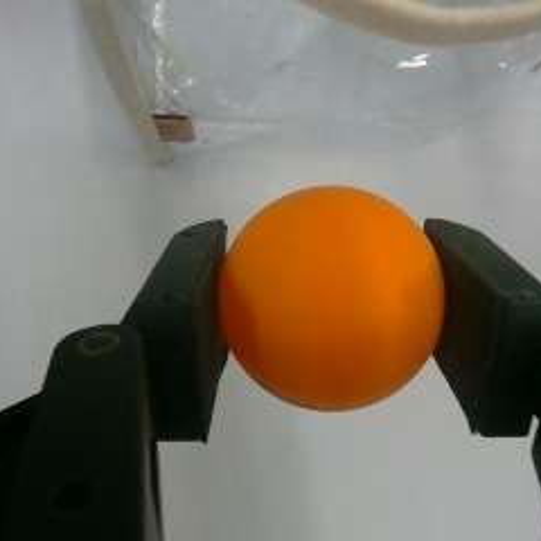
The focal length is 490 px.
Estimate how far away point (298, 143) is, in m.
0.29
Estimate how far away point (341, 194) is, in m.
0.10
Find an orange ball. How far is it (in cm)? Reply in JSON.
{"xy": [332, 296], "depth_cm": 8.4}
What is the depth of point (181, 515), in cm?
28.8
